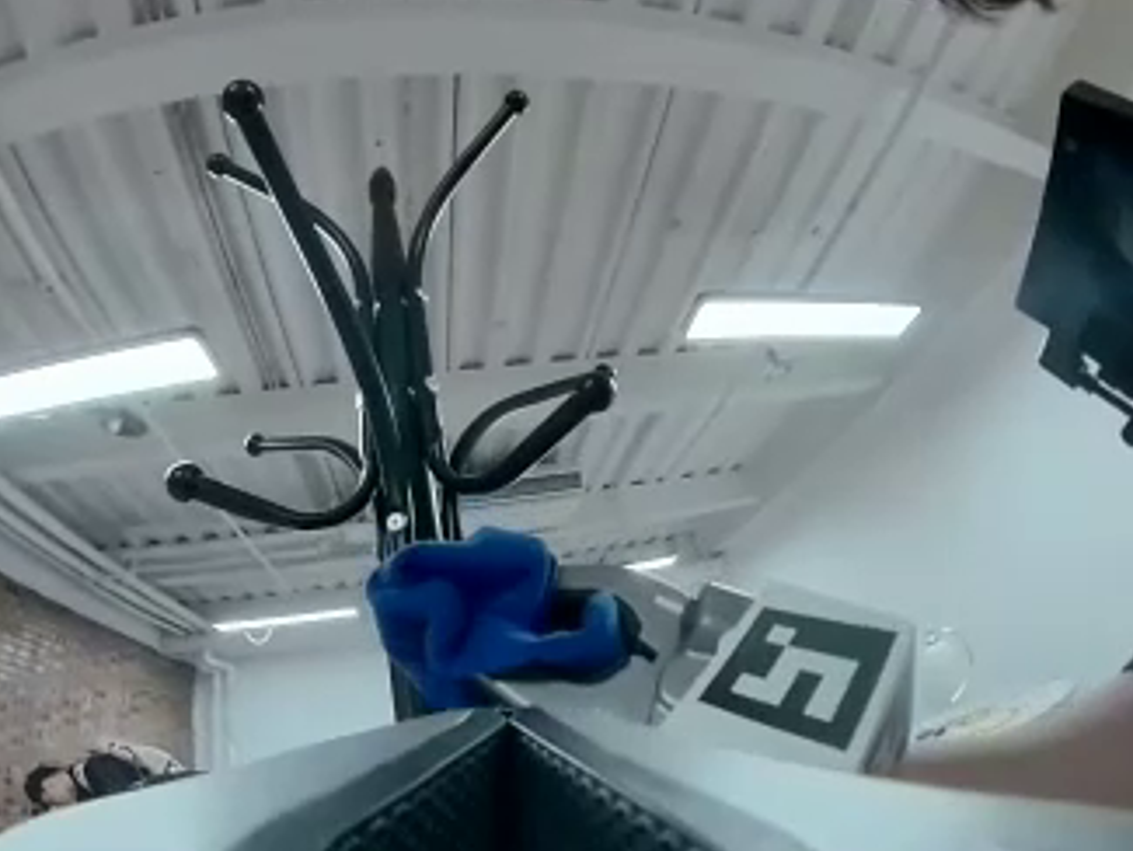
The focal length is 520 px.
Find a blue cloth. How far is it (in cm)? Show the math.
Position in the image: (461, 612)
Opposite edges: (487, 530), (513, 670)
Apparent span = √((513 - 487)² + (670 - 530)²) = 142 px
Actual span ≈ 6.1 cm
Distance from the camera = focal length · actual span / apparent span = 520 · 6.1 / 142 = 22.3 cm
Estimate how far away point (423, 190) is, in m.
1.816
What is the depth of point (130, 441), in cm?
233.9
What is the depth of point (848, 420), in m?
3.362
